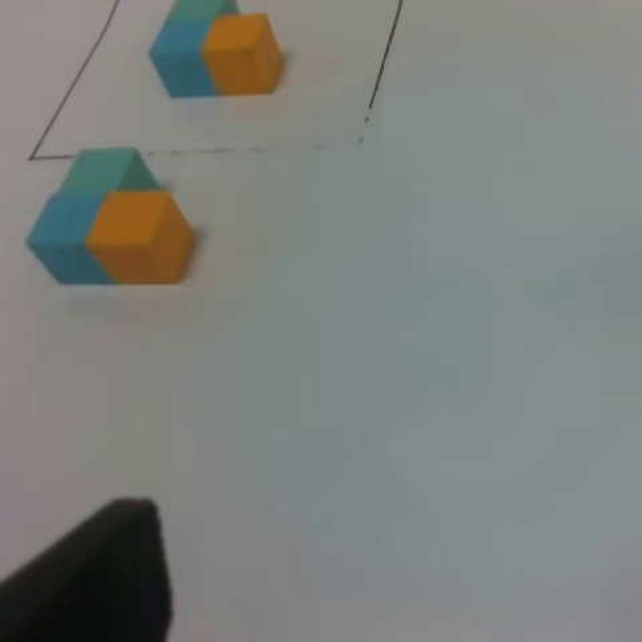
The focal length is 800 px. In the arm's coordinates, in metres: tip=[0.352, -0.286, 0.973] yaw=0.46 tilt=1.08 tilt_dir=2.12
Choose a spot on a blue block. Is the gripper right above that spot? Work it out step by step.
Blue block: pixel (58, 237)
Where the gripper would land: below the image
Gap right in the image ≈ -0.256 m
Gap up in the image ≈ 0.294 m
Image right, in the arm's axes = (cos(yaw), sin(yaw)) = (cos(0.46), sin(0.46)) = (0.896, 0.444)
Image up, in the arm's axes = (-sin(yaw), cos(yaw)) = (-0.444, 0.896)
Move = gap right · image right + gap up · image up = -0.256 · (0.896, 0.444) + 0.294 · (-0.444, 0.896) = (-0.360, 0.150) m
Goal = tip + move = (0.352, -0.286) + (-0.360, 0.150) = (-0.008, -0.136) m
Distance to move = √((-0.360)² + 0.150²) = 0.390 m
Lined up (within 0.02 m)? 0.390 ≥ 0.02, so no
